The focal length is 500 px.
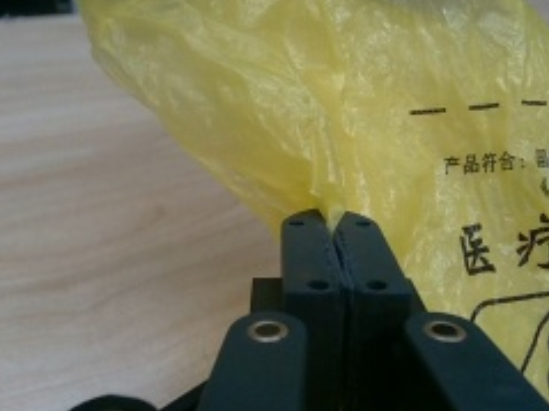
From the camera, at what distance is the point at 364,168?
147mm

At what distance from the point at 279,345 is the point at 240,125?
72 mm

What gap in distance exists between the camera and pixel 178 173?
0.270m

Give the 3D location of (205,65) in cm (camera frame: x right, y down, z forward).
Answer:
(-1.8, -3.6, 13.0)

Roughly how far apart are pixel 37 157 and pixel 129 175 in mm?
50

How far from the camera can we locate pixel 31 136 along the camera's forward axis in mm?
277

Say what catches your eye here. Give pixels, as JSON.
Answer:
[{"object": "yellow film", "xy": [341, 88]}]

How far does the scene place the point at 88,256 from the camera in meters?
0.221

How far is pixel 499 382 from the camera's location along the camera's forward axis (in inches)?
2.40

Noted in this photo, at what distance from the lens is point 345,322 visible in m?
0.083

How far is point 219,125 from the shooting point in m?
0.131

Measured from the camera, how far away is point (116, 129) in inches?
11.49

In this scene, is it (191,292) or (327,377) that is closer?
(327,377)

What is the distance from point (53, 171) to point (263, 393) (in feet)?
0.760

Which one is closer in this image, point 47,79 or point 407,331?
point 407,331

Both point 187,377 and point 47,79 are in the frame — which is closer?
point 187,377

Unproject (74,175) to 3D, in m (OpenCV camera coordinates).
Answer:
(-0.103, -0.015, 0.258)

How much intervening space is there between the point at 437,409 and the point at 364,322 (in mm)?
21
